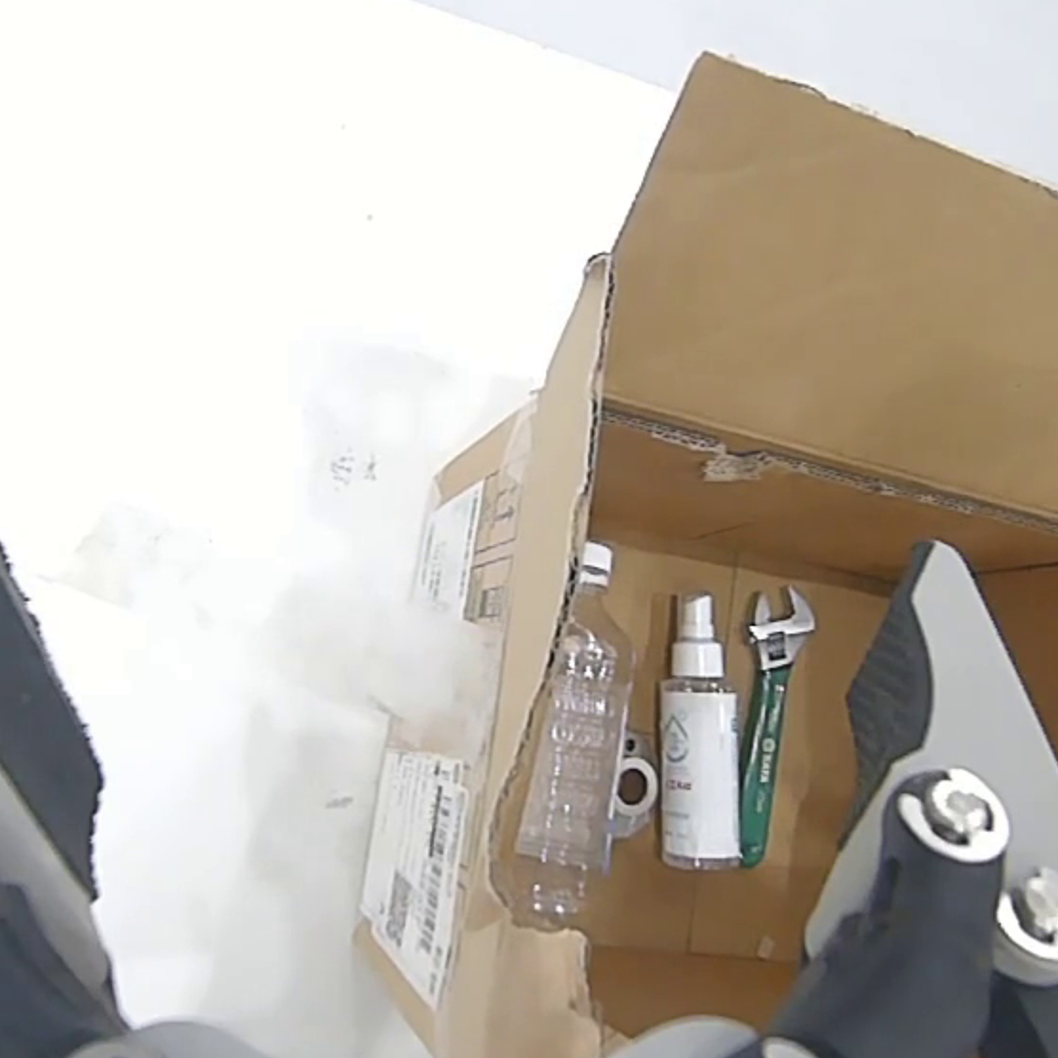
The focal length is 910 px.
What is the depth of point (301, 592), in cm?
45.5
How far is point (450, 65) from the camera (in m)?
0.52
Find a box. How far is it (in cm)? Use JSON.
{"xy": [836, 347], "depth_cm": 33.1}
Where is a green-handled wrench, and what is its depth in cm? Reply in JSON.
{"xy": [777, 640], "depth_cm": 51.3}
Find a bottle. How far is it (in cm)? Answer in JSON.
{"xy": [701, 708], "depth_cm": 46.5}
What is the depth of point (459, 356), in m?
0.50
